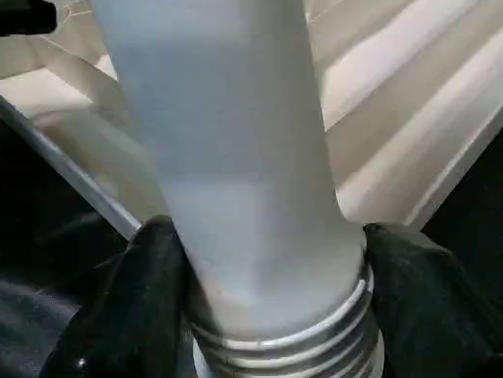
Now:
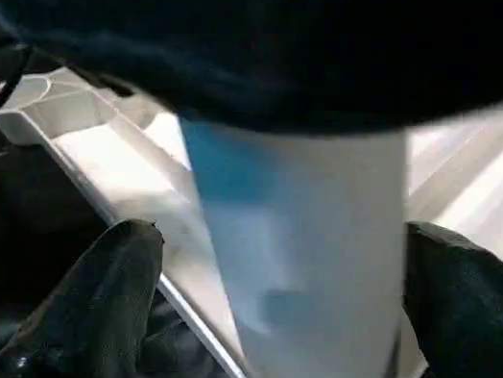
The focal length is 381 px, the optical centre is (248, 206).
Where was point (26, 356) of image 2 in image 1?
on the gripper
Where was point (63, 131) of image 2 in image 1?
out of view
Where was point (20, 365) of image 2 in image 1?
on the gripper
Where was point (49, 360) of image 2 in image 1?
on the gripper
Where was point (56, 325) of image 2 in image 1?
on the gripper
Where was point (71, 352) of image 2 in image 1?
on the gripper
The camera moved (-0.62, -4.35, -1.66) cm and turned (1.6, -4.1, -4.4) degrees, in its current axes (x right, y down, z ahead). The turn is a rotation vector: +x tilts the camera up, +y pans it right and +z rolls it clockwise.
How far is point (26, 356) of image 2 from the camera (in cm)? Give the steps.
Same point in image 1: it moves with the camera, so can't triangulate
Depth by eye ≈ 5.5 cm
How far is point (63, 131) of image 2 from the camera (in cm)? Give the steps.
Same point in image 1: out of view, so can't triangulate
Depth by eye ≈ 31.6 cm
